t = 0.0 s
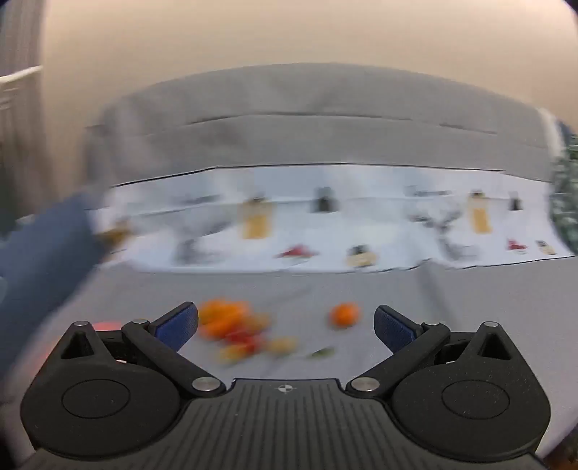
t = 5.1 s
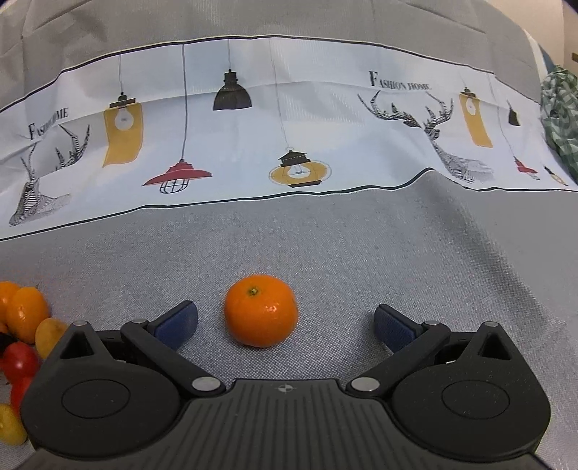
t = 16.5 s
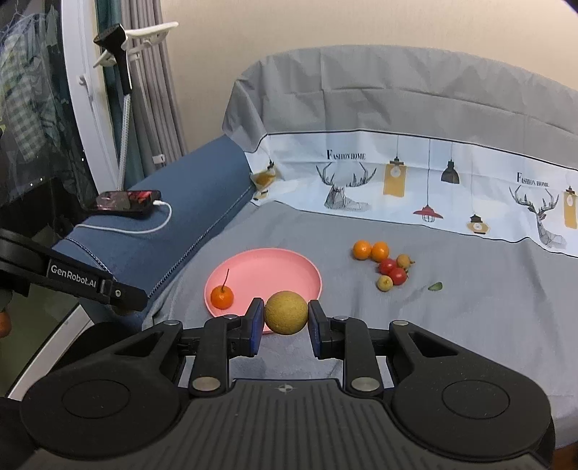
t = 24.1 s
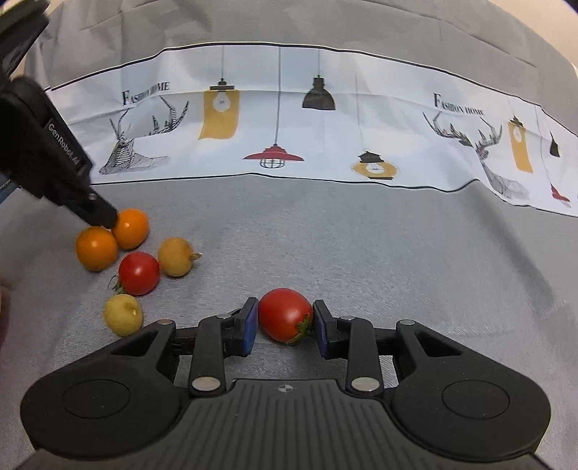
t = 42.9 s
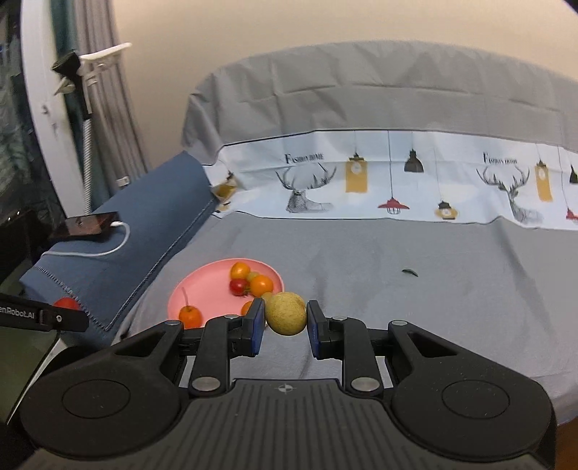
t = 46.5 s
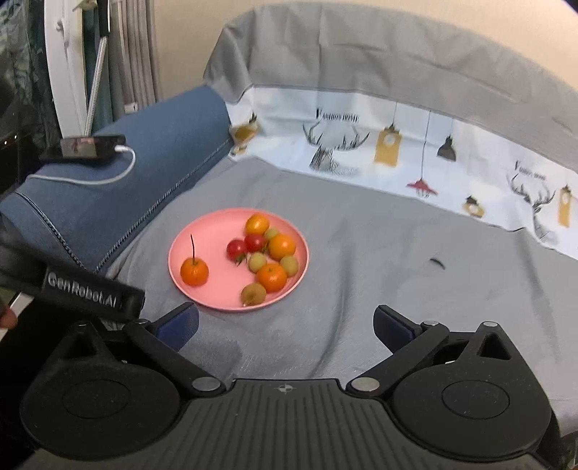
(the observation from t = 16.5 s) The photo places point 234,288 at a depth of 47.0 cm.
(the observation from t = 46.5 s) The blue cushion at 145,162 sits 38.4 cm from the camera.
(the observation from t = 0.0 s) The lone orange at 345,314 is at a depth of 38.3 cm.
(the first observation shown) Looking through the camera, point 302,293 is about 47.1 cm away.
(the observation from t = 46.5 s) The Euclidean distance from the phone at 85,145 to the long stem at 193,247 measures 24.7 cm.
